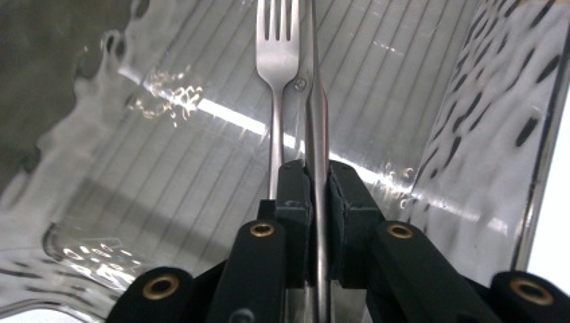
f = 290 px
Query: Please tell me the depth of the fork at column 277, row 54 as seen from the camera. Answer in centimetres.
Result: 15.8 centimetres.
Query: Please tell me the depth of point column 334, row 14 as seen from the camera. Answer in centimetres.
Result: 16.8 centimetres.
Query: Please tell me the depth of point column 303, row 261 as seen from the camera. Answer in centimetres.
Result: 7.5 centimetres.
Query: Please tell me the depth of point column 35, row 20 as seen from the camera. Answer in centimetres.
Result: 12.1 centimetres.
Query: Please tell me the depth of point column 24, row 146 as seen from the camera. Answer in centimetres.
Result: 13.5 centimetres.
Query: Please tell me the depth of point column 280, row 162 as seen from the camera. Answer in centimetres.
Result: 14.8 centimetres.
